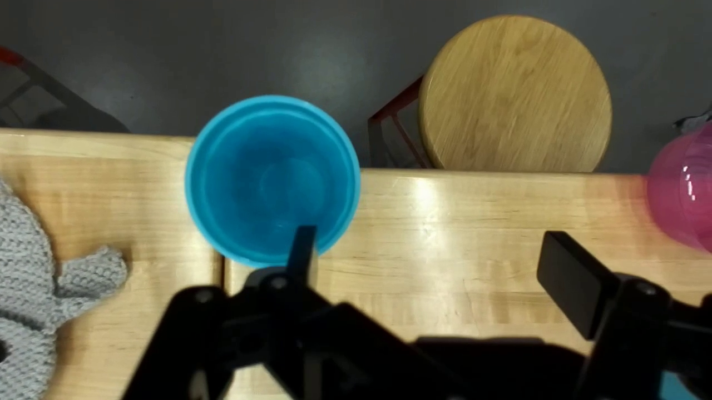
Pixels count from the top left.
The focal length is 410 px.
How far back from the lens is pixel (256, 41)?
1. 135 centimeters 2. 62 centimeters
=> 1
How far back from the lens is the tabletop at pixel (473, 222)?
1. 20 centimeters 2. 34 centimeters
=> 2
How far back from the lens is pixel (408, 308)?
1. 56 centimeters 2. 20 centimeters 3. 33 centimeters 4. 12 centimeters
=> 3
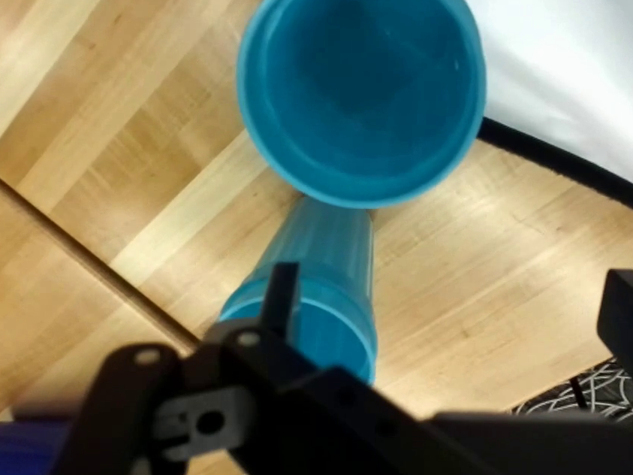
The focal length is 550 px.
How far back from the lens is pixel (29, 430)?
1. 47 centimeters 2. 84 centimeters
=> 1
How far back from the lens is pixel (529, 419)?
1. 5 centimeters 2. 35 centimeters 3. 18 centimeters 4. 9 centimeters
=> 4
How far back from the lens is pixel (480, 424)?
1. 6 centimeters 2. 9 centimeters
=> 2
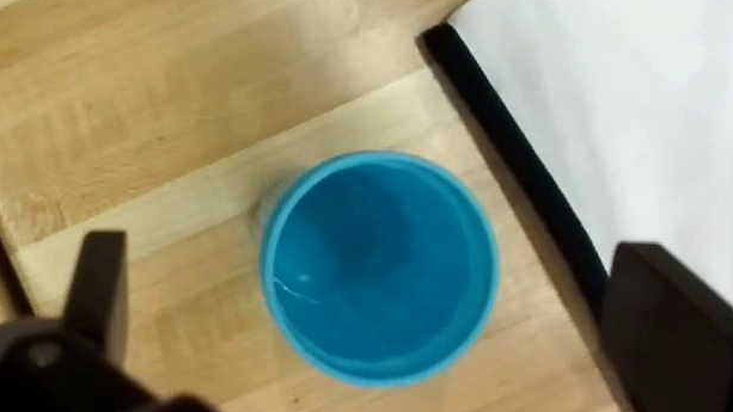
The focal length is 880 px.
How far back from the lens is the upright light blue cup at pixel (380, 272)?
1. 39 centimeters 2. 21 centimeters 3. 73 centimeters 4. 11 centimeters
=> 1
How far back from the lens is pixel (90, 348)?
1. 4 centimeters 2. 7 centimeters 3. 2 centimeters 4. 11 centimeters
=> 4
How far back from the lens is pixel (550, 77)?
1. 24 centimeters 2. 43 centimeters 3. 76 centimeters
=> 2
